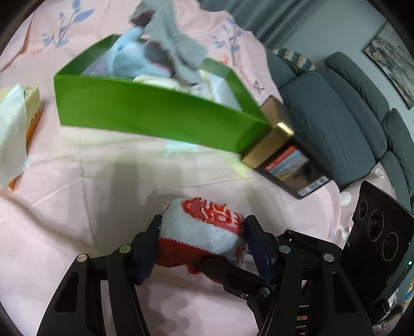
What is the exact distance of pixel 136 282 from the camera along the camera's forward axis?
6.2cm

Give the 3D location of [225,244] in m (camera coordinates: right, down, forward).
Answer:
(0.012, 0.043, 0.095)

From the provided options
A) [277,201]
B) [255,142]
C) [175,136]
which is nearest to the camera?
[175,136]

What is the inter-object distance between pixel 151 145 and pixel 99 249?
0.12m

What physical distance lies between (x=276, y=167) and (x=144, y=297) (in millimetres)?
226

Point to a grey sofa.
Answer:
[349, 116]

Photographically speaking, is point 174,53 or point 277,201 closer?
point 174,53

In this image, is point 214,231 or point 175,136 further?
point 175,136

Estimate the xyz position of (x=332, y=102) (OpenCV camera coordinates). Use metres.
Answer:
(0.686, -0.399, 0.585)

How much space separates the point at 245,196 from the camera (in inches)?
8.03

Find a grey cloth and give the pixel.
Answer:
[171,34]

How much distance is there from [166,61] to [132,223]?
0.17 meters

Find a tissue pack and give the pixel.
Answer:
[13,129]

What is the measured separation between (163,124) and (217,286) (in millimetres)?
177

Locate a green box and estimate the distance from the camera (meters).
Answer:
(145,116), 0.153 meters

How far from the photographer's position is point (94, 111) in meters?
0.13

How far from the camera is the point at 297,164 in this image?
202mm

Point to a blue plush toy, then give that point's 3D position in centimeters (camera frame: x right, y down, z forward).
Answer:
[129,59], at (-8.3, -12.8, 12.5)

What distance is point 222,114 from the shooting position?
168mm

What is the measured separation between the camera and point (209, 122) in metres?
0.18

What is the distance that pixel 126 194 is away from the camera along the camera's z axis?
0.14 m

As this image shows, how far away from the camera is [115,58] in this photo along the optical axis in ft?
0.41
